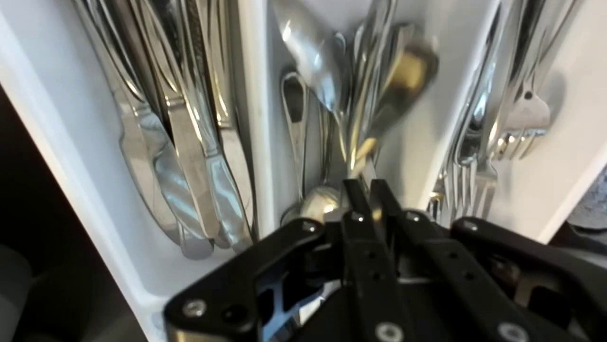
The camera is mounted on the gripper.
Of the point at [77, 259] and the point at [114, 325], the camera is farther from the point at [114, 325].
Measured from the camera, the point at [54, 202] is 0.233 m away.
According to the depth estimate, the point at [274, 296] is 0.104 m from the camera.
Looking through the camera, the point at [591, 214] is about 0.241 m away.
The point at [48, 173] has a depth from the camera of 0.219 m.
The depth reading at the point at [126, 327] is 0.332 m.
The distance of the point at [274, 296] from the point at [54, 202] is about 0.206 m.
